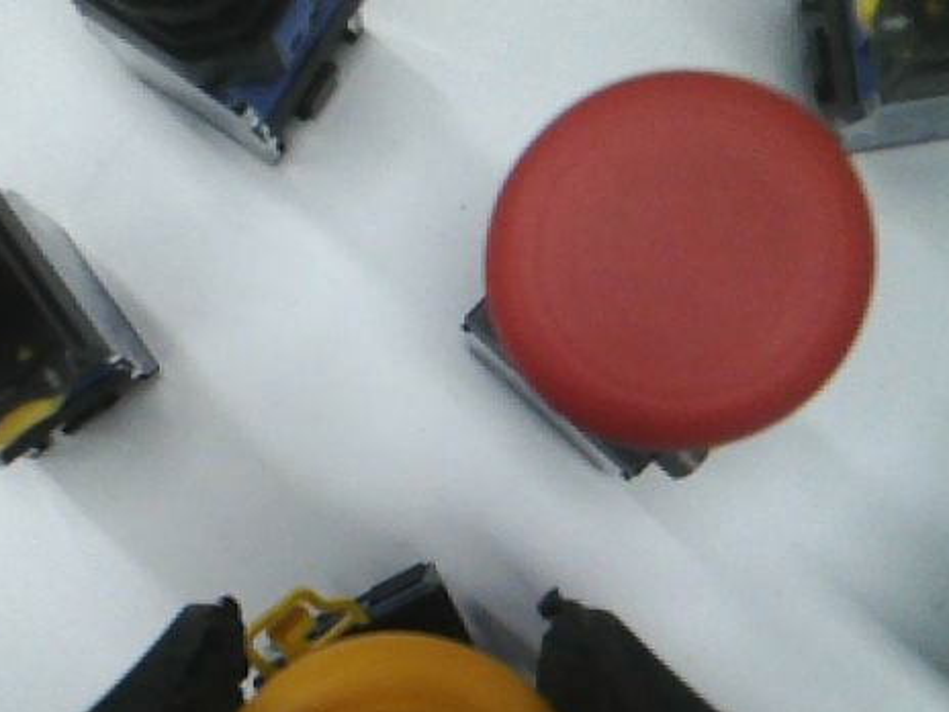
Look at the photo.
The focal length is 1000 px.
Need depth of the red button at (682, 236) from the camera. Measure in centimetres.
10.0 centimetres
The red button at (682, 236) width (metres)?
0.038 metres
